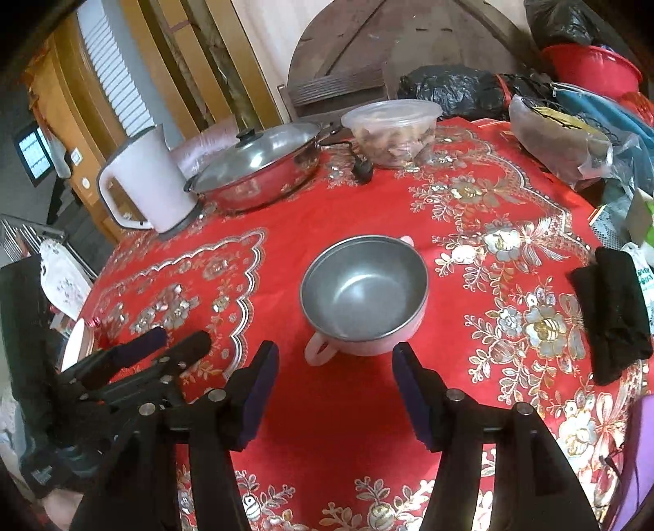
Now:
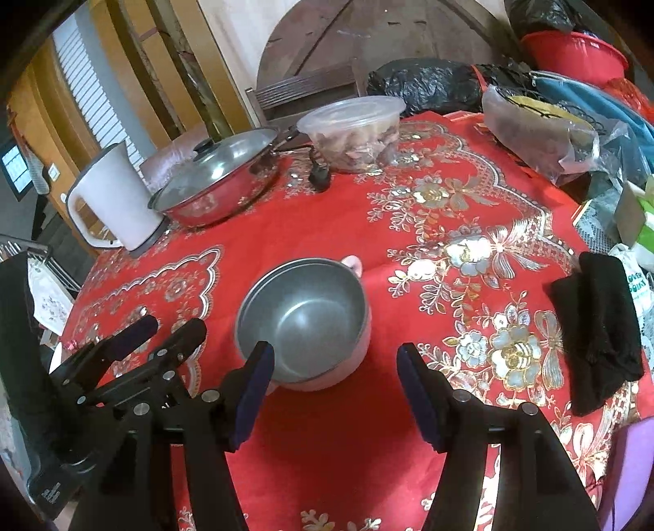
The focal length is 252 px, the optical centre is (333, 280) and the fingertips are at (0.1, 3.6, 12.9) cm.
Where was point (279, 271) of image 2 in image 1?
[340, 246]
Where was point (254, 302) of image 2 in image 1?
[315, 274]
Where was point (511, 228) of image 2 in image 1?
[537, 224]
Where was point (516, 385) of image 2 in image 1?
[547, 354]
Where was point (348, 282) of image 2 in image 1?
[407, 258]
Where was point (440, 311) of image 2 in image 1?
[481, 289]
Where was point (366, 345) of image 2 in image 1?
[423, 313]
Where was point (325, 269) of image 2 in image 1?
[384, 246]
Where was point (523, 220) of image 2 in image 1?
[547, 218]
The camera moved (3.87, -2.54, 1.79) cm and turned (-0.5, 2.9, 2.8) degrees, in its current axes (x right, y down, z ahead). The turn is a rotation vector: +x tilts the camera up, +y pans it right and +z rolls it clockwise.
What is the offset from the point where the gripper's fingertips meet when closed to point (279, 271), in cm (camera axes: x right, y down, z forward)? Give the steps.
Match in image 1: (340, 246)
Lens distortion: small
With the camera's turn undone = (340, 246) rotated by (0.5, -2.9, -2.8) degrees = (326, 244)
Disparity in x = 326 - 279 = 47 px
Pixels from centre = 326 - 333 = -7 px
Depth = (focal length × move right - pixels from centre × move ahead) / disparity = (252 × 3.87 - (-7) × 1.79) / 47 = (975.24 - (-12.53)) / 47 = 987.77 / 47 = 21.0 cm
Right of the camera = (x - centre x) × depth / focal length = (279 - 333) × 21.0 / 252 = -4.5 cm
Down from the camera = (y - centre y) × depth / focal length = (271 - 280) × 21.0 / 252 = -0.8 cm
Offset = (right, down, depth) - fingertips = (-4.5, -0.8, 21.0) - (0.1, 3.6, 12.9) = (-4.6, -4.4, 8.1) cm
Would the fingertips close on that exact spot? no
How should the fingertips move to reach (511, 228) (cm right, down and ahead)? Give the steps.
Match in image 1: (537, 224)
Lens distortion: too large to triangulate
Depth by eye ≈ 20.9 cm
Right of the camera ≈ 18.4 cm
Down from the camera ≈ -5.4 cm
Offset = (right, down, depth) - fingertips = (18.4, -5.4, 20.9) - (0.1, 3.6, 12.9) = (18.3, -9.0, 8.0) cm
Would the fingertips close on that exact spot? no
